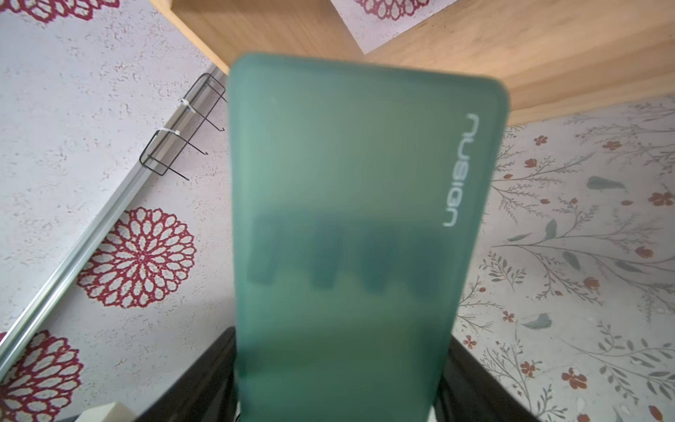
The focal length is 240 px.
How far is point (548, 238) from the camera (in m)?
0.298
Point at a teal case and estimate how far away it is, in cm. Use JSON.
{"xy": [364, 148], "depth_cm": 6.1}
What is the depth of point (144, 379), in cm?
54.5
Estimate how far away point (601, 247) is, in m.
0.264
